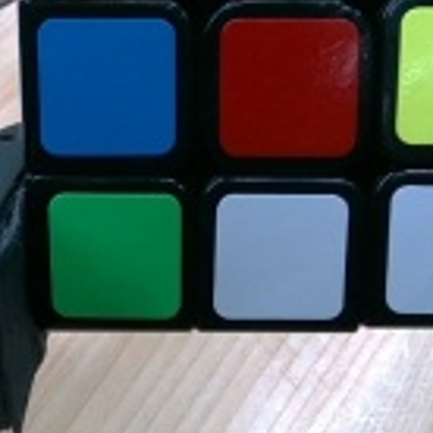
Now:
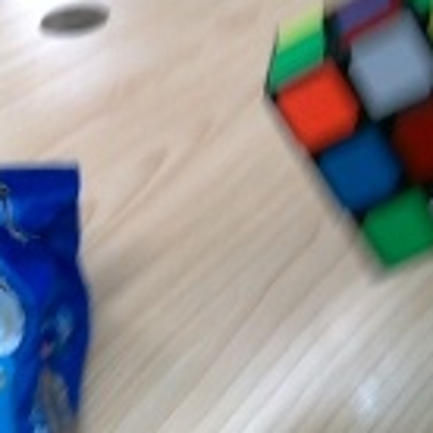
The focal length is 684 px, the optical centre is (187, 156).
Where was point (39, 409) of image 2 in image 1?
out of view
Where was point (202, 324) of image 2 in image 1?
hidden
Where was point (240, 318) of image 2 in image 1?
hidden
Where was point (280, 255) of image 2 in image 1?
hidden
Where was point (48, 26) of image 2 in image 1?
out of view
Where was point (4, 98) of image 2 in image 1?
out of view
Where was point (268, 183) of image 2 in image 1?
hidden
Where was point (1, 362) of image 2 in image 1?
out of view
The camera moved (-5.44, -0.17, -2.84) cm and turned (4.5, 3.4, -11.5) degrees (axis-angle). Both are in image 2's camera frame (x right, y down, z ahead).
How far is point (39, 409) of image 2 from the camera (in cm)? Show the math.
Same point in image 1: out of view, so can't triangulate
Depth: about 20.8 cm
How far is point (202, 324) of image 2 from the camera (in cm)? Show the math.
Same point in image 1: hidden, so can't triangulate
Depth: about 25.7 cm
